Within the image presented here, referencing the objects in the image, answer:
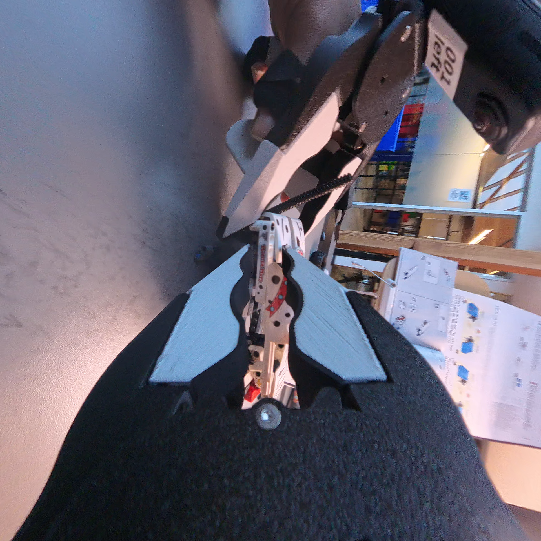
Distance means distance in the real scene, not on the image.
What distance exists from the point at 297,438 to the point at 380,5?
185 millimetres

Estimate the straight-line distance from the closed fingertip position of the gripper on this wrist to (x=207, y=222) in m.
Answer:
0.071

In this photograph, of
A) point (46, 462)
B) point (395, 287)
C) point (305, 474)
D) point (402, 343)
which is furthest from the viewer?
point (395, 287)

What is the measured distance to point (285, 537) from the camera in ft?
0.120

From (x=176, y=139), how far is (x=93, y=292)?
0.109m

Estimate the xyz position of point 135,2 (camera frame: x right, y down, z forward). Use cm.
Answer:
(-6.9, -13.8, 11.7)

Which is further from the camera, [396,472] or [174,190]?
[174,190]

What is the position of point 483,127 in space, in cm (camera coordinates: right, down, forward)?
(11.3, -7.6, 12.1)

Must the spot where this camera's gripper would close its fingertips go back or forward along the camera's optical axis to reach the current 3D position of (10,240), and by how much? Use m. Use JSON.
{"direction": "back", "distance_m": 0.060}

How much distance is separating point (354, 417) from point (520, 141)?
147mm

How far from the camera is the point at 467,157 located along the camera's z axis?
11.712 ft

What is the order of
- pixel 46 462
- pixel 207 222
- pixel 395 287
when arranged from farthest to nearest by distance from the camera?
pixel 395 287 → pixel 207 222 → pixel 46 462

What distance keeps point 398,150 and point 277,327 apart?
17.274 ft

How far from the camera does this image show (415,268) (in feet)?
1.603

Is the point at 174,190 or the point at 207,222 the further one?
the point at 207,222

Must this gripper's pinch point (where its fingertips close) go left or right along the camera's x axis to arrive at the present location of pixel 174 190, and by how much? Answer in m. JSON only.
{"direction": "left", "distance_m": 0.067}

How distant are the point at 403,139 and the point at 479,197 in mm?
1681

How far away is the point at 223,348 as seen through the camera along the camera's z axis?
7.2 centimetres

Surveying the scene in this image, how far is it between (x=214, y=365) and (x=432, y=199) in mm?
4573

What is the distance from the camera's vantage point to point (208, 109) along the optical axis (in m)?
0.170

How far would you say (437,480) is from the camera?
0.043 metres

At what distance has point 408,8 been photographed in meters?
0.111

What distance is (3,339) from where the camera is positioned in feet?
0.317

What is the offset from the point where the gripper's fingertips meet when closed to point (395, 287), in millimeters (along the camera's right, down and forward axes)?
(261, 50, 320)

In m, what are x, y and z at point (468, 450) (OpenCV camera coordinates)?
(0.044, 0.039, 0.050)

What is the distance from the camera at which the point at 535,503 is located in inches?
97.65

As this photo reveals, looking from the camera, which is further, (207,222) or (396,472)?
(207,222)
